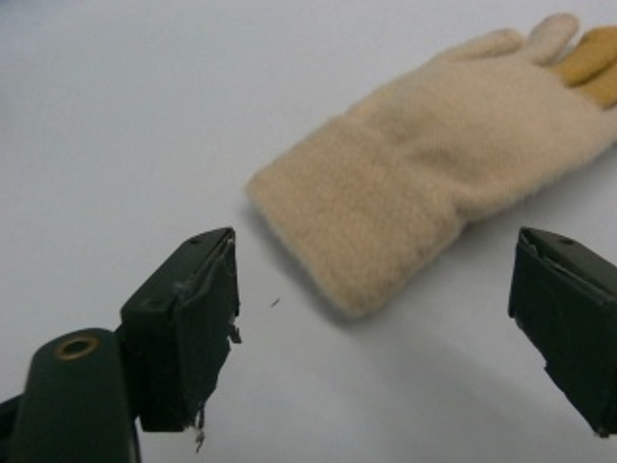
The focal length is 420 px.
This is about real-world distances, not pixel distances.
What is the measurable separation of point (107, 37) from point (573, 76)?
256 millimetres

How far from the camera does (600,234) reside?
6.05 inches

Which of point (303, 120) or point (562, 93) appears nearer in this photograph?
point (562, 93)

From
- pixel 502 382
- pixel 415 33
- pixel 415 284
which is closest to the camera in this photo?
pixel 502 382

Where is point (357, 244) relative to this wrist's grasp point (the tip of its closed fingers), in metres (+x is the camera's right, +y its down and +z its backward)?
(0.000, -0.002, -0.028)

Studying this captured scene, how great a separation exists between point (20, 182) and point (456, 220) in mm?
195

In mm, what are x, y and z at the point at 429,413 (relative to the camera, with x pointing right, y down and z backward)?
(38, 57, -128)

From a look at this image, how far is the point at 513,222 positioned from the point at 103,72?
9.01 inches

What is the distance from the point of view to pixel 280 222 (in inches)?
5.96

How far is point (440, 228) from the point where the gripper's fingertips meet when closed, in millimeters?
35

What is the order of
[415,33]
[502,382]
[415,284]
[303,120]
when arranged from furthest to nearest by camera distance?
[415,33], [303,120], [415,284], [502,382]

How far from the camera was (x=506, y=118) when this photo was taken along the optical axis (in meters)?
0.15

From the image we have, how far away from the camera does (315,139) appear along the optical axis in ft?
0.55

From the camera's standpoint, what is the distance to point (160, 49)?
0.25 metres

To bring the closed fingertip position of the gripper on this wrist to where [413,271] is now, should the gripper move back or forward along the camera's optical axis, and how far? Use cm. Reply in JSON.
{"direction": "forward", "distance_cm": 2.5}

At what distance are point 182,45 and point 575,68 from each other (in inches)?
8.13

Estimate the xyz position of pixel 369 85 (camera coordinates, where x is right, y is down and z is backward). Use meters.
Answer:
(0.032, -0.075, -0.214)

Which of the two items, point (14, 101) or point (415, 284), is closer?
point (415, 284)

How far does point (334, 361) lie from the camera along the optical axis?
0.462 feet

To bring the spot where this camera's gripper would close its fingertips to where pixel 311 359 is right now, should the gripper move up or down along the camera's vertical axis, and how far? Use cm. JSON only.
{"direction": "down", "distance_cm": 3.7}

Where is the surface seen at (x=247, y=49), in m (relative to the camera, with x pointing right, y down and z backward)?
(-0.034, -0.104, -0.241)

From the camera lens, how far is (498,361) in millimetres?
134

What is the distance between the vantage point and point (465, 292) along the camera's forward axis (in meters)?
0.15

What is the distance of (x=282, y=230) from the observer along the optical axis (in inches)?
5.92

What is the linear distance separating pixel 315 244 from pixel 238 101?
0.11m

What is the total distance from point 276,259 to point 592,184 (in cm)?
13.5

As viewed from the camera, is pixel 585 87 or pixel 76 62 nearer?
pixel 585 87
